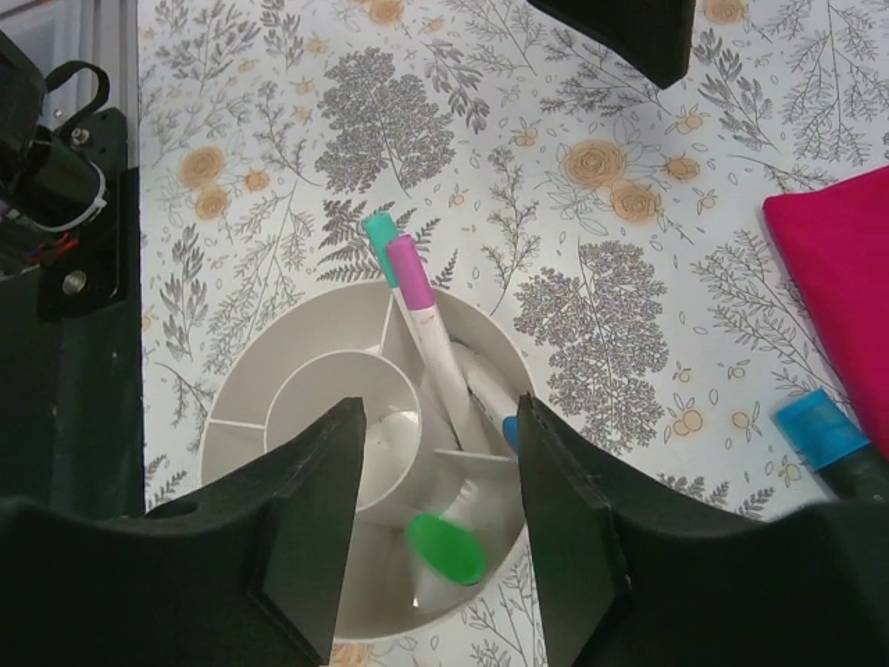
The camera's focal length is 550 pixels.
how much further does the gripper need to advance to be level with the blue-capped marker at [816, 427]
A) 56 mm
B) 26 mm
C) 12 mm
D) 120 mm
A

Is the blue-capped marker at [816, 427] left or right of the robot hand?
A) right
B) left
A

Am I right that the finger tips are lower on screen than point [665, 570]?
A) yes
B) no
B

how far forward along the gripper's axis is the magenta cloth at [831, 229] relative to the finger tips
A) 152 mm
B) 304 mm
A

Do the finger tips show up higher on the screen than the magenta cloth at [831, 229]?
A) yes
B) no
B

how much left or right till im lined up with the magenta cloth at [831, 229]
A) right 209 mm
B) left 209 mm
A

